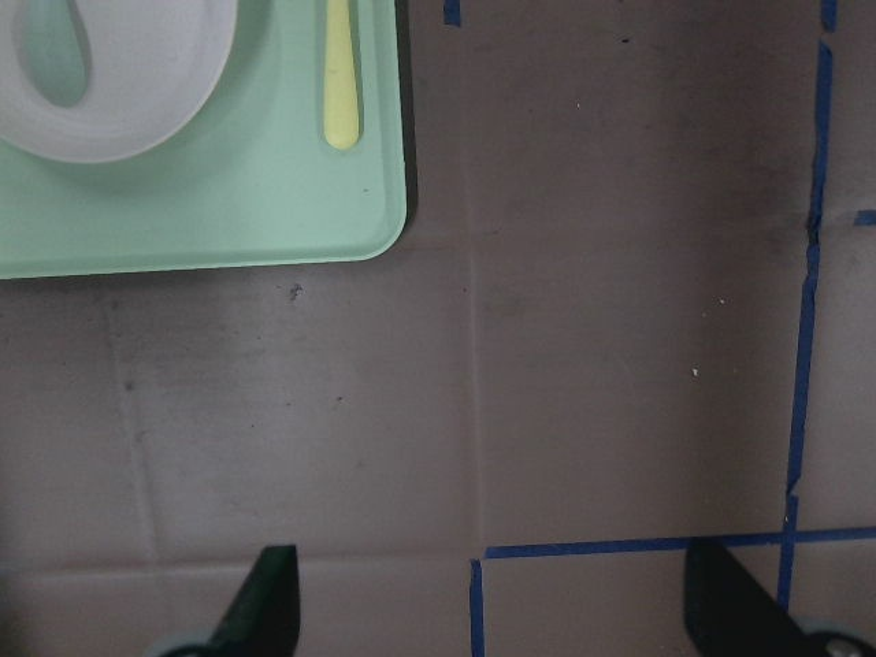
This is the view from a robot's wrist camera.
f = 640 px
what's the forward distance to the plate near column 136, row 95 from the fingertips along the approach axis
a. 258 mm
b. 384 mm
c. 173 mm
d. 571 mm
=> a. 258 mm
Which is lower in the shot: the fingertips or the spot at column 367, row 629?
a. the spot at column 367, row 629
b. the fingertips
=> a. the spot at column 367, row 629
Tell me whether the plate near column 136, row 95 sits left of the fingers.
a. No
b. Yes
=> b. Yes
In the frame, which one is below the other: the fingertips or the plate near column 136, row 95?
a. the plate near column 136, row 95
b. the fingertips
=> b. the fingertips
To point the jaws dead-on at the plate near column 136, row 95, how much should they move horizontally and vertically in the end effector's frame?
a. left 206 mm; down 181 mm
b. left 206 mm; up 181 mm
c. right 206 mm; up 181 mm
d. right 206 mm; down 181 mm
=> b. left 206 mm; up 181 mm
